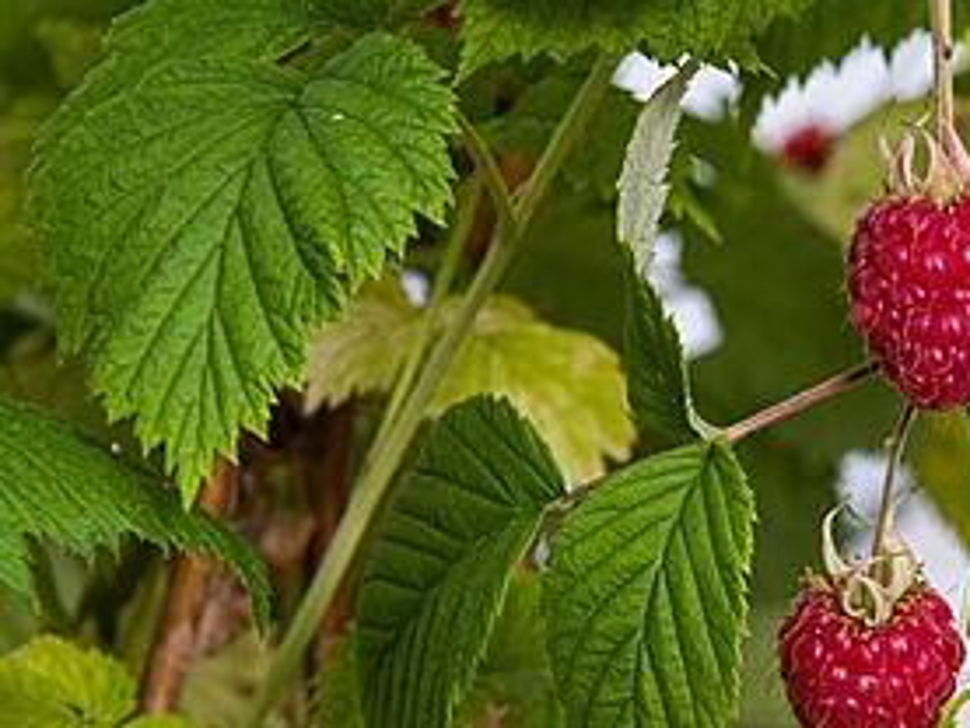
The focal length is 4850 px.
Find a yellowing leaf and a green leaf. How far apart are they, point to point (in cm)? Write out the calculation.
Yellowing leaf: pixel (488, 369), depth: about 57.6 cm
Green leaf: pixel (229, 225), depth: about 47.8 cm
Gap in the image plane: about 1.9 cm
Depth gap = 57.6 - 47.8 = 9.8 cm
Straight-line distance = sqrt(gap in the image plane^2 + depth gap^2) = sqrt(1.9^2 + 9.8^2) = 10.0 cm
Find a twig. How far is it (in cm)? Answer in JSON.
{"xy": [418, 407], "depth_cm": 53.1}
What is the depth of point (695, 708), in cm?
46.9
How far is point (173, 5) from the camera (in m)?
0.50
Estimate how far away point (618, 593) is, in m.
0.47
